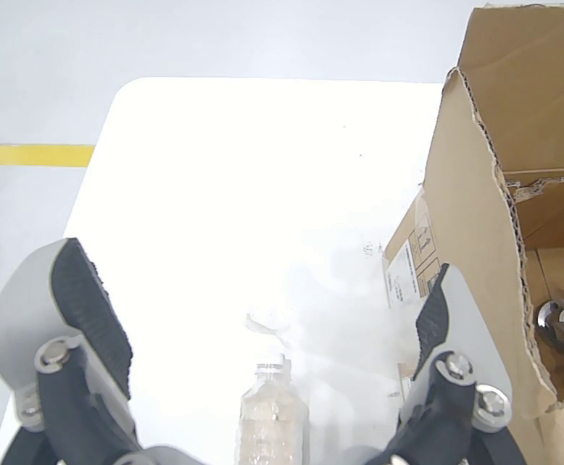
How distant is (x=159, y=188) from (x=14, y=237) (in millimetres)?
986

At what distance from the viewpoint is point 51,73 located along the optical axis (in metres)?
1.438

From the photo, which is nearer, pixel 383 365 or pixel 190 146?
pixel 383 365

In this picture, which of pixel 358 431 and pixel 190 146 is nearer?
pixel 358 431

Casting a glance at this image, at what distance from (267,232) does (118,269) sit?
193 mm

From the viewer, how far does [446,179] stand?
0.801 ft

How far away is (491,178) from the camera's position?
7.14 inches

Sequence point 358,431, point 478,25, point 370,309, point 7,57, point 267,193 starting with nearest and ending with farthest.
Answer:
point 478,25 < point 358,431 < point 370,309 < point 267,193 < point 7,57

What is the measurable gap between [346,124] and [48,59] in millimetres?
1612

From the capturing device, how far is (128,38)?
59.85 inches

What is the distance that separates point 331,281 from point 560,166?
0.238 meters

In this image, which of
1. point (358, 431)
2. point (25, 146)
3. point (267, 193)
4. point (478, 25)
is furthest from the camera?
point (25, 146)

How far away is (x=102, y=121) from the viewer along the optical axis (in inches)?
51.94

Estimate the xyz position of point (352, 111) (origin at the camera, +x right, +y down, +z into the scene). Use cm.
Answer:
(10.3, -17.6, 51.9)

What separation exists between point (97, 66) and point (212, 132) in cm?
129.6

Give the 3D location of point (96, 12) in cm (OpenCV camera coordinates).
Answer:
(-88.3, -105.4, 160.6)

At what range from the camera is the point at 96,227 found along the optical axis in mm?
446

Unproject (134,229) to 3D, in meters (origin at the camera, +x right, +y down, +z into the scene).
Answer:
(-0.193, -0.005, 0.444)

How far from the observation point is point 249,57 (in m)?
1.455

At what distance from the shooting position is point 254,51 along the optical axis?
1469mm

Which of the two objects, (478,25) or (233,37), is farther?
(233,37)

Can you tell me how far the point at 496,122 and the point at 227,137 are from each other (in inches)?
13.64

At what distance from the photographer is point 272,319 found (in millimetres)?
393
